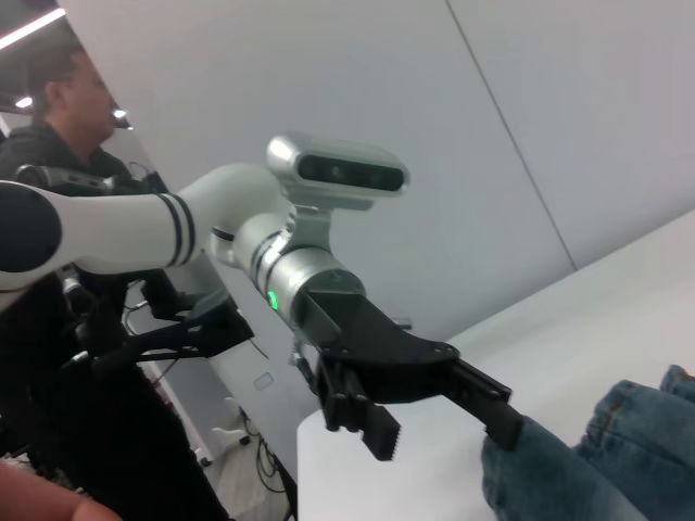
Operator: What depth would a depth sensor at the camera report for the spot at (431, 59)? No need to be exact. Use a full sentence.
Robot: From the viewpoint of this photo, the spot at (431, 59) is 746 mm away.
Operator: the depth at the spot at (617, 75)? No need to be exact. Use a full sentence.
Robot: In camera coordinates, the spot at (617, 75) has a depth of 763 mm.
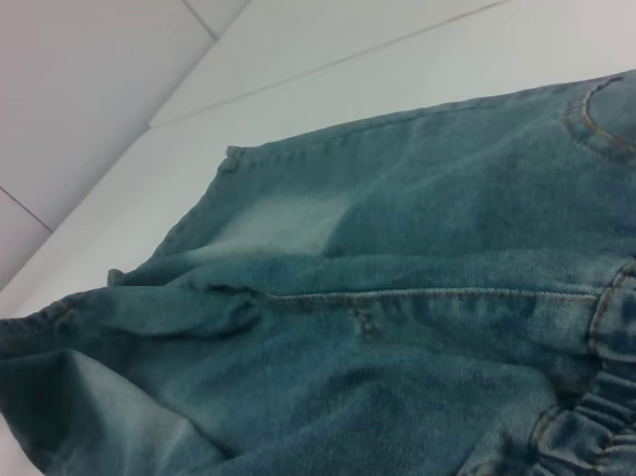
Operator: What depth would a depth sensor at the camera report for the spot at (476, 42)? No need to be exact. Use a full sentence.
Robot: From the viewpoint of this photo, the spot at (476, 42) is 509 mm away.
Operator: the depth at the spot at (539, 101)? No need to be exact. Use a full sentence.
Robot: In camera coordinates, the spot at (539, 101) has a depth of 351 mm.
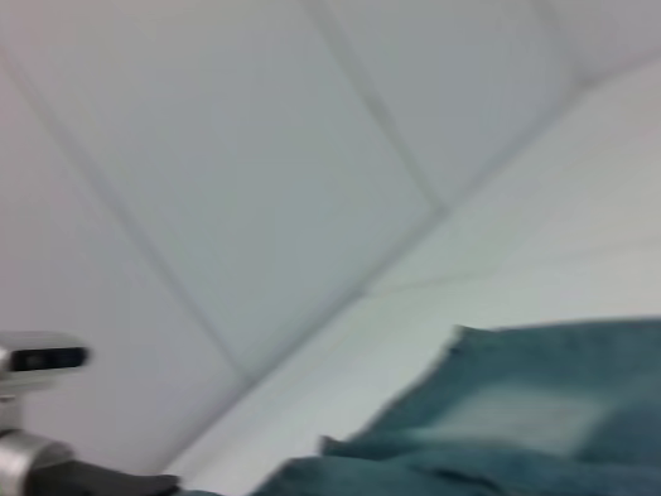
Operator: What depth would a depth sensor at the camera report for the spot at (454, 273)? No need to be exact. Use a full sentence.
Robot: From the viewpoint of this photo, the spot at (454, 273) is 871 mm away.
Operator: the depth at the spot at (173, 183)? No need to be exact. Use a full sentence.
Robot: In camera coordinates, the spot at (173, 183) has a depth of 951 mm.
